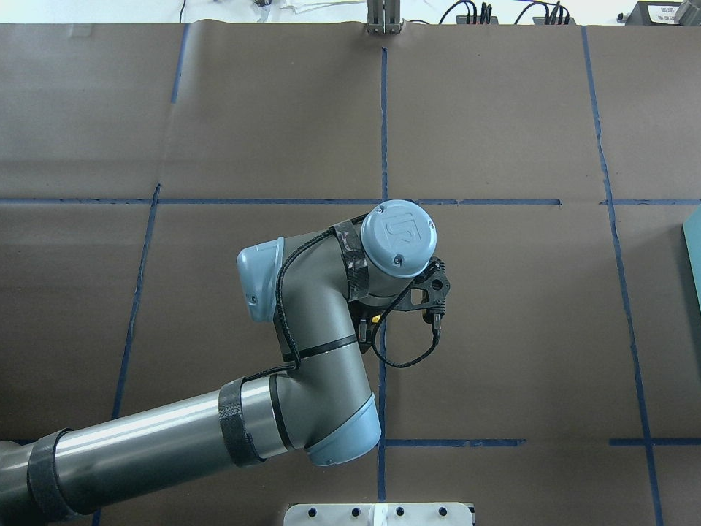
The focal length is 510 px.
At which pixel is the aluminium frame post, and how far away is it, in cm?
(375, 12), 98.6 cm
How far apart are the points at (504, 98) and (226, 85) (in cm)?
53.3
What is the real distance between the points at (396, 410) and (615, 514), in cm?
34.2
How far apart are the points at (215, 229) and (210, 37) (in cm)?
41.8
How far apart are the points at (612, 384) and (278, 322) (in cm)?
55.3
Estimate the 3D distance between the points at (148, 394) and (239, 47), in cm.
67.9
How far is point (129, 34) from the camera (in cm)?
102.9
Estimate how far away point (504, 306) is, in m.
0.833
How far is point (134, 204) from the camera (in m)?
0.894
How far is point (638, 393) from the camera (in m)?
0.788
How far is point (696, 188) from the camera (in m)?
0.911
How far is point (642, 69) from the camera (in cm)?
100.8
